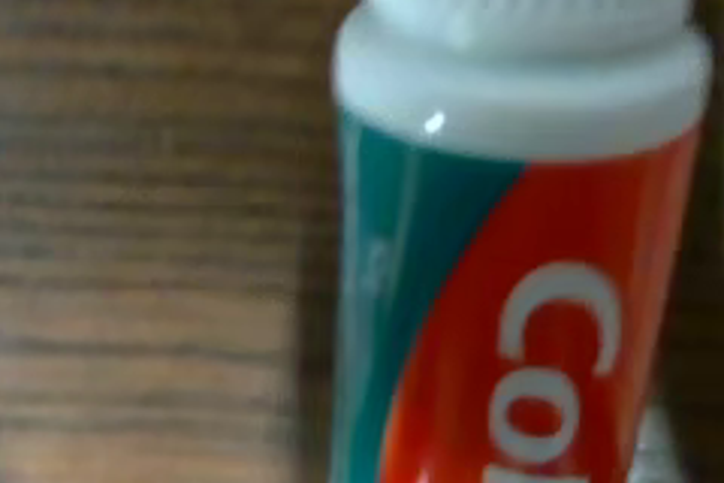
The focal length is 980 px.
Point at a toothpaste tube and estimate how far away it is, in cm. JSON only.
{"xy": [523, 64], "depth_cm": 5.4}
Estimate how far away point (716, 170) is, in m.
0.08
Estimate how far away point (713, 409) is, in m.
0.09
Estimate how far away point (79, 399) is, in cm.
8.8
